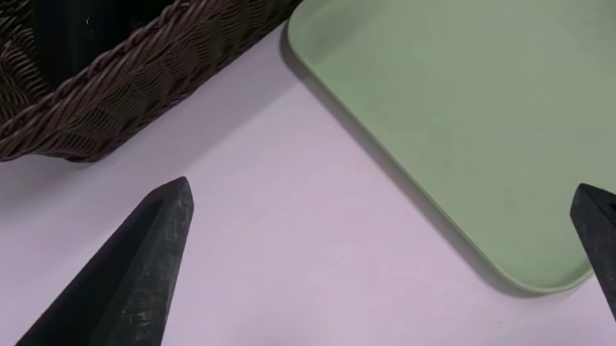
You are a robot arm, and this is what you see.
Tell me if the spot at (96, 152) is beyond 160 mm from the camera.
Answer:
yes
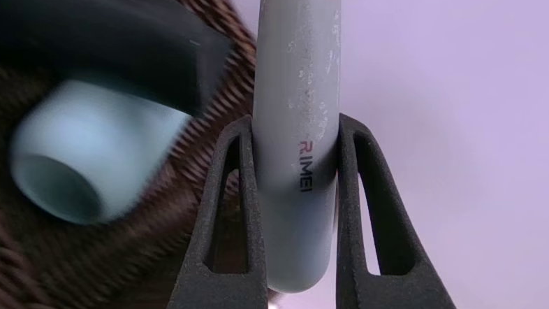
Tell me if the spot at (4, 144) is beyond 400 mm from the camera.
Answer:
no
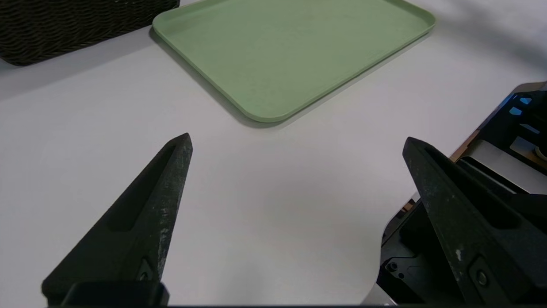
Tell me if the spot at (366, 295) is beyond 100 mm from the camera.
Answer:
yes
